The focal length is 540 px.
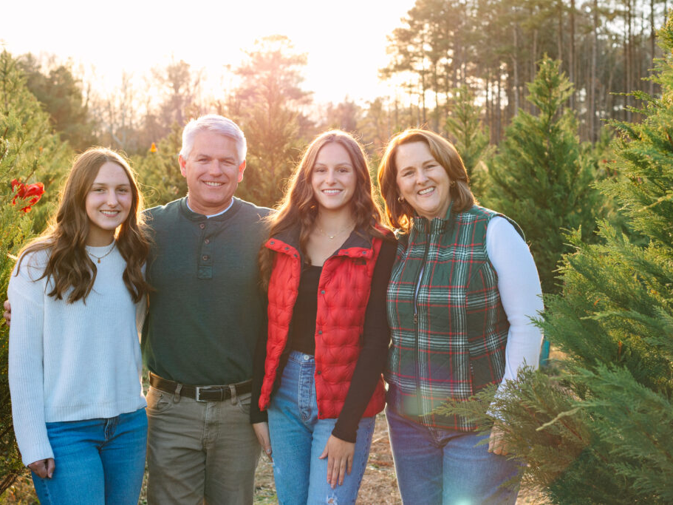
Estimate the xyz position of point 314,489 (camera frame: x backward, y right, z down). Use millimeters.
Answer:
(-2741, -112, 1193)

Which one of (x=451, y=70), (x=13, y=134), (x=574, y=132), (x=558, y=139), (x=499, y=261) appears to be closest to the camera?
(x=499, y=261)

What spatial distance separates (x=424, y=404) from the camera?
8.51ft

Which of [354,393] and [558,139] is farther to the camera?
[558,139]

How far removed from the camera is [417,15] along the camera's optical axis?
35.0m

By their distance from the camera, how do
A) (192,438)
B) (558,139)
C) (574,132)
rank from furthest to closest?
(574,132) → (558,139) → (192,438)

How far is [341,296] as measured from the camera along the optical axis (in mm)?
2797

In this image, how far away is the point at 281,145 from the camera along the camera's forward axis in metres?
8.30

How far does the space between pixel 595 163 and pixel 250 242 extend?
8.79 metres

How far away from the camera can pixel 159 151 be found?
1605 cm

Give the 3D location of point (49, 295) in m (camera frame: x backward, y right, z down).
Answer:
(-2.53, -1.33, 0.20)

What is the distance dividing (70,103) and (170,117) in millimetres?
20956

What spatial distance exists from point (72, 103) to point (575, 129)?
22.7m

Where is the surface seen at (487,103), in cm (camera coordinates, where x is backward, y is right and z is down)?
(-3875, 1083, -1061)

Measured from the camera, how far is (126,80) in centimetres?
5360

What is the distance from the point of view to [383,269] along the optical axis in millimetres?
2866

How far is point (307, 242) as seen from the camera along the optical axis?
10.0 ft

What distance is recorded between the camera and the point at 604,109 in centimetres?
3873

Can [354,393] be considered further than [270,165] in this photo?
No

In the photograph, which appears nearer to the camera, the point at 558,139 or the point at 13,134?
the point at 13,134

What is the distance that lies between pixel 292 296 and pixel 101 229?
104cm

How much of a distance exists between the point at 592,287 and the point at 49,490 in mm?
2478

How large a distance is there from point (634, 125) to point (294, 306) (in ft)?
5.83
